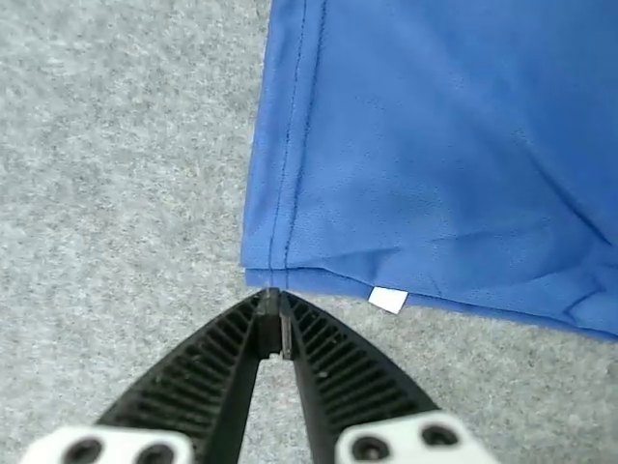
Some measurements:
Input: how far the spot at pixel <261, 33> from the small white tag seen at <388, 301>
Options: 204mm | 124mm
Output: 124mm
Input: What depth does the camera see the spot at pixel <386, 329> at?
Options: 48mm | 23mm | 98mm | 201mm
Output: 201mm
Input: So how far away from us is the small white tag seen at <388, 301> in this picture?
Options: 90mm | 42mm | 19mm | 195mm
Output: 195mm
Input: For this image, is the spot at pixel <43, 211> less than 100mm away from the camera?
Options: No | Yes
Output: No
